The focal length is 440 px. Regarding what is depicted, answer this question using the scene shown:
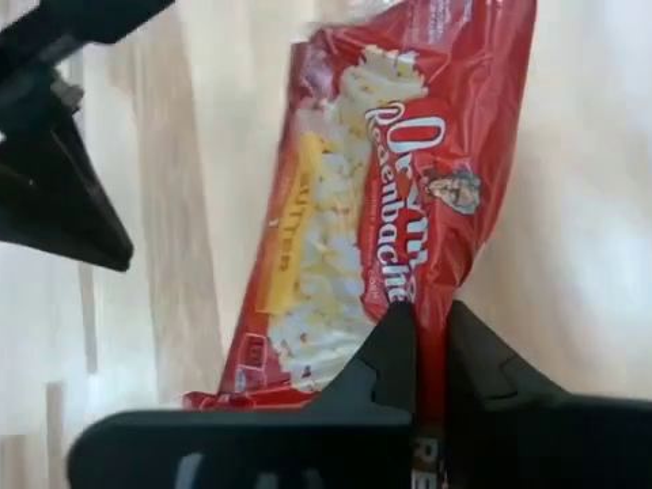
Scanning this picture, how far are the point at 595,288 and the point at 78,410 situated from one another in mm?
274

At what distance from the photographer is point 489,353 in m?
0.073

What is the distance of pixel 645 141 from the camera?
16.0 centimetres

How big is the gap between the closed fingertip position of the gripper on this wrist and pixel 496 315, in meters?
0.078

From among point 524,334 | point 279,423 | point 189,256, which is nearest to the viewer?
point 279,423

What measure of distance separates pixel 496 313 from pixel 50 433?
26.0cm

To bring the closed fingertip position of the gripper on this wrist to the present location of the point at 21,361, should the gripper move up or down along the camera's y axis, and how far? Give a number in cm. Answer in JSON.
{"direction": "down", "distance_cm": 5.6}

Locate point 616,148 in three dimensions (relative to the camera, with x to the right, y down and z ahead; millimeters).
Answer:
(115, -38, 164)

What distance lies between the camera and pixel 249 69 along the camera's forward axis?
0.841ft

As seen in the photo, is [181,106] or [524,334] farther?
[181,106]

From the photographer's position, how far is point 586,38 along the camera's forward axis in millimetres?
181

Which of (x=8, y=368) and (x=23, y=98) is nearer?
(x=23, y=98)

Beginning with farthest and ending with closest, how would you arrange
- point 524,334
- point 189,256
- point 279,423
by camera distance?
1. point 189,256
2. point 524,334
3. point 279,423

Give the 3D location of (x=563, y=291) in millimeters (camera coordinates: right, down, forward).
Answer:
(90, 18, 159)

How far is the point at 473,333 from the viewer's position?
0.082m

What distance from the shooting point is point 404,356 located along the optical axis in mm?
74

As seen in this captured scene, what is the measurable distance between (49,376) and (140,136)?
156 millimetres

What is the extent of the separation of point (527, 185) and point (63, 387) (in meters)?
0.278

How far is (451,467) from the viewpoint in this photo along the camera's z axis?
0.071 m

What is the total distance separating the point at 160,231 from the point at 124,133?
81 mm

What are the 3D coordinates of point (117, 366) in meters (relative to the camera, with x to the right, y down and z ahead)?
(-0.115, 0.068, 0.255)

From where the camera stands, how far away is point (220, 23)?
10.83 inches

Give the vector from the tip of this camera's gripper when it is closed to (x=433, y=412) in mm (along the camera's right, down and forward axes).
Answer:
(-1, 12, -28)

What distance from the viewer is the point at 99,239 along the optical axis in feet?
0.628

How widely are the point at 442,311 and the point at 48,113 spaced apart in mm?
161

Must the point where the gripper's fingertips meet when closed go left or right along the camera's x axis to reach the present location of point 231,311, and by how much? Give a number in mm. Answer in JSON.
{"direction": "left", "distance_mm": 67}

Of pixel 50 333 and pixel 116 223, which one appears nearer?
pixel 116 223
